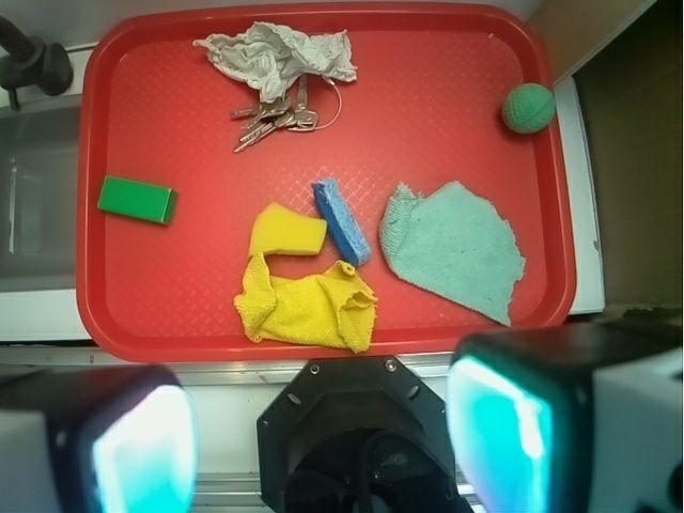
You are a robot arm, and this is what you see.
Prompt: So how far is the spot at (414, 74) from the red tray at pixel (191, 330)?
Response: I get 30.0 cm.

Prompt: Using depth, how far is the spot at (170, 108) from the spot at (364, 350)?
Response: Close to 26.8 cm.

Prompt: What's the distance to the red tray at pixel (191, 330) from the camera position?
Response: 29.2 cm from the camera.

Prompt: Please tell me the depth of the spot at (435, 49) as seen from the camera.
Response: Looks like 31.6 cm.

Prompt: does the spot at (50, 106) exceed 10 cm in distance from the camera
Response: yes

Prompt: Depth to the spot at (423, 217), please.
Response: Somewhere near 29.3 cm.

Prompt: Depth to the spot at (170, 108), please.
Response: Its depth is about 30.9 cm.

